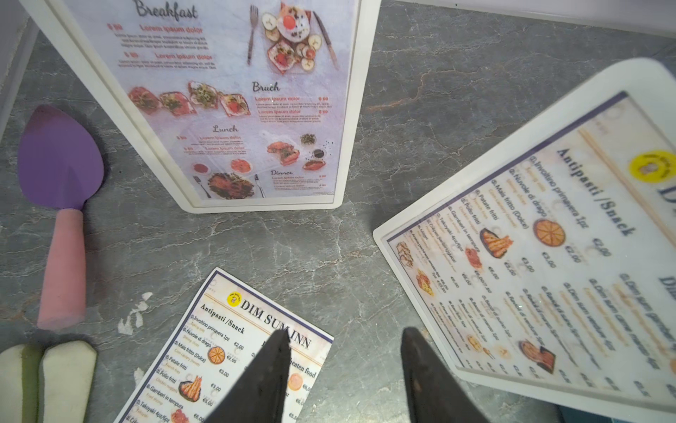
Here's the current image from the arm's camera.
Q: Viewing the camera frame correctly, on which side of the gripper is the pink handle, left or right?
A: left
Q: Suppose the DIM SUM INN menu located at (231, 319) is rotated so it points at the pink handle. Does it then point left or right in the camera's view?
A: left
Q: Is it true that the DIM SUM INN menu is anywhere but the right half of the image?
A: yes
